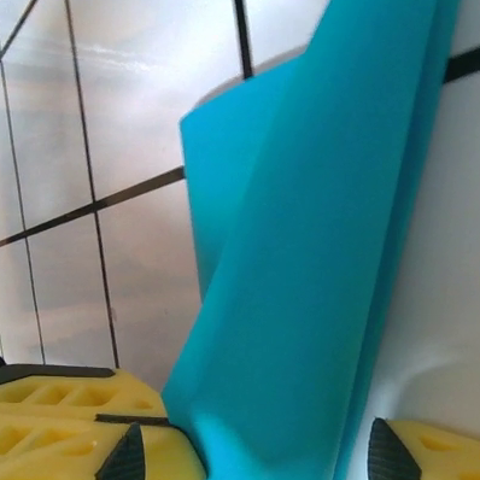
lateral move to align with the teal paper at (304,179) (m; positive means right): 0.008
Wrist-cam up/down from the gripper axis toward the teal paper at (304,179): up
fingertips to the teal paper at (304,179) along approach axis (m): 0.017
